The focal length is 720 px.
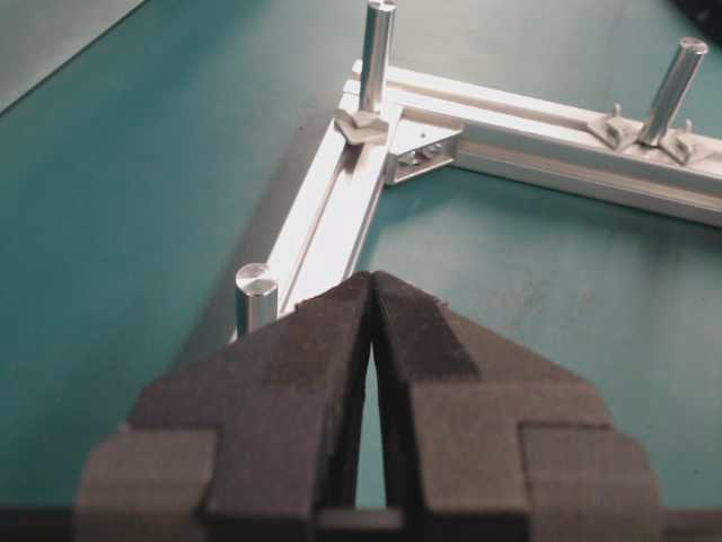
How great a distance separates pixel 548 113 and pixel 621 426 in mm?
163

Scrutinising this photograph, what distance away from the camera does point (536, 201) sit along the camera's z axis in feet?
1.17

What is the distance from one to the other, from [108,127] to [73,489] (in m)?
0.20

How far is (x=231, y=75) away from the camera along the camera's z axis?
0.41 metres

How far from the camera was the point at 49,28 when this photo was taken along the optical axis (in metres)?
0.39

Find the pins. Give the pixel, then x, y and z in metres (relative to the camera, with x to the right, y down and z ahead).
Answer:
(254, 296), at (-0.025, 0.008, 0.193)

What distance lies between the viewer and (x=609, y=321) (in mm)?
307

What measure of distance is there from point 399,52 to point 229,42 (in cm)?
10.3

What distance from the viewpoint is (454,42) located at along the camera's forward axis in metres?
0.45

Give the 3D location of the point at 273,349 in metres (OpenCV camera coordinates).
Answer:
(-0.010, 0.011, 0.098)

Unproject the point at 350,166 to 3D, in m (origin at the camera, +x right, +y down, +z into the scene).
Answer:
(0.001, -0.046, 0.332)

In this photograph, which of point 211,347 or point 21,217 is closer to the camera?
point 211,347

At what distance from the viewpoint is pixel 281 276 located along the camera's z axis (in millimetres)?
274

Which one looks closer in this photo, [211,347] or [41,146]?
[211,347]

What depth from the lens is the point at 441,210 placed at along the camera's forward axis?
0.34m

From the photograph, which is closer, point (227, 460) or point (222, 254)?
point (227, 460)

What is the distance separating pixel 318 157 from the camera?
32.1 cm
